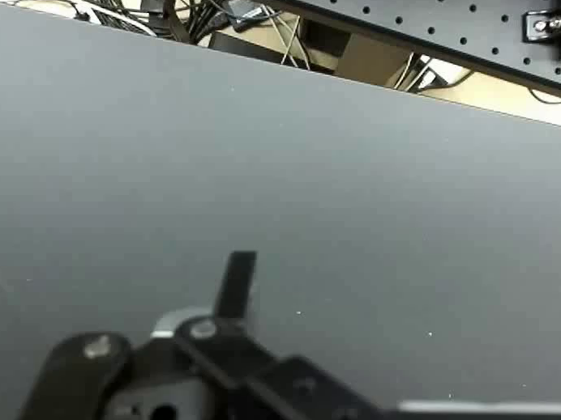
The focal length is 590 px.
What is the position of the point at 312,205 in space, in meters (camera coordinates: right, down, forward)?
(0.029, -0.004, 0.527)

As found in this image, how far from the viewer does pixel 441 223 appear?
1.737 feet

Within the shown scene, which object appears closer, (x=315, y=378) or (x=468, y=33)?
(x=315, y=378)

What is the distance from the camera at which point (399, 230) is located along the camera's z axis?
52.9cm

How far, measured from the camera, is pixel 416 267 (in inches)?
20.87

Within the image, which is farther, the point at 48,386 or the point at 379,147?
the point at 379,147

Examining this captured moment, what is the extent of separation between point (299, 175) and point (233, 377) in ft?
1.42

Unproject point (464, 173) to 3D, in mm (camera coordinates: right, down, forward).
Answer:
(166, -33, 529)

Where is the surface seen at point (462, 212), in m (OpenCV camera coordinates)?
(0.165, 0.002, 0.530)

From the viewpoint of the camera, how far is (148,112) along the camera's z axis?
0.52 metres

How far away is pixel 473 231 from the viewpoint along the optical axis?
530 mm

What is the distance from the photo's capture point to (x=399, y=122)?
527mm

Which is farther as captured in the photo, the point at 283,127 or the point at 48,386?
the point at 283,127

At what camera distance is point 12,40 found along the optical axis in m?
0.52

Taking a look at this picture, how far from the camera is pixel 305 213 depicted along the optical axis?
1.728 ft

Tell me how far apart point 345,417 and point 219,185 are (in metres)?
0.45

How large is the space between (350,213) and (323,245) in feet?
0.12

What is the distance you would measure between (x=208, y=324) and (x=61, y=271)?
0.44 meters

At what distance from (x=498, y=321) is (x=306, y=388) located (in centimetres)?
48.7

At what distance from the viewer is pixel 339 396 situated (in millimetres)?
90

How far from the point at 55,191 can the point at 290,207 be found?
20.2 cm
